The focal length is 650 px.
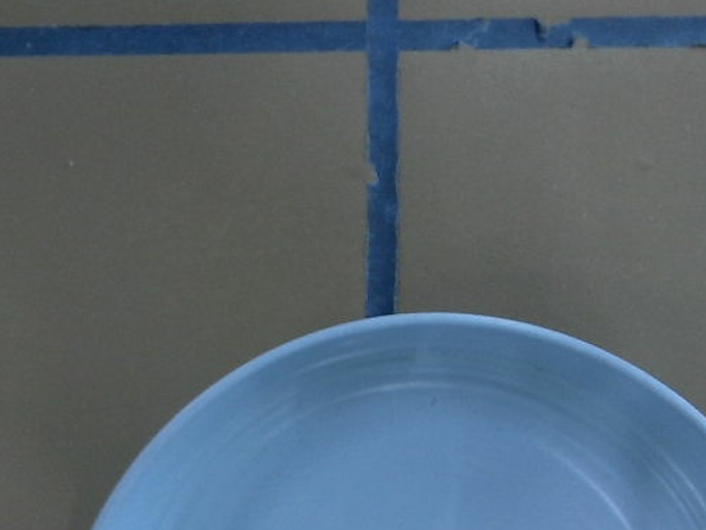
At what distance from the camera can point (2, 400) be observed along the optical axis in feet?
0.645

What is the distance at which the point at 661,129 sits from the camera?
19.9 cm

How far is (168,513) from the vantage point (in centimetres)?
17.5

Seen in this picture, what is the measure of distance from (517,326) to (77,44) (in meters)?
0.162

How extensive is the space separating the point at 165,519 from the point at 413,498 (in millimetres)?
70

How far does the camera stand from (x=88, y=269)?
200 mm

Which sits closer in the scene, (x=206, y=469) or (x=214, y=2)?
(x=206, y=469)

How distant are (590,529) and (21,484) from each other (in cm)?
17.1

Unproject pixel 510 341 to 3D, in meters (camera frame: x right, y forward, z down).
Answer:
(0.042, 0.171, 0.020)

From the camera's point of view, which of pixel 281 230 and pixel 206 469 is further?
pixel 281 230

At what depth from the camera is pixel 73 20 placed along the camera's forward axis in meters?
0.209

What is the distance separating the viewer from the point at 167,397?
0.195m

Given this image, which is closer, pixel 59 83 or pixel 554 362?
pixel 554 362

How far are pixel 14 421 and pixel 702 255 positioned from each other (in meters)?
0.215

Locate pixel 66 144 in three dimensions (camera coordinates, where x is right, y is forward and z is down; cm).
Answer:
(-9.1, 20.5, -3.8)

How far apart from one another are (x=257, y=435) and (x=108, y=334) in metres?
0.057

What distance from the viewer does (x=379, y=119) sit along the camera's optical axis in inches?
7.96

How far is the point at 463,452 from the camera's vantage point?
188 millimetres

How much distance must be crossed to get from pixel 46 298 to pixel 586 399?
163mm

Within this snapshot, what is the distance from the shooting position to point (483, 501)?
0.187m

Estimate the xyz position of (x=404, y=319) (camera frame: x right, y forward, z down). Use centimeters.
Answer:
(1.4, 17.0, 1.4)
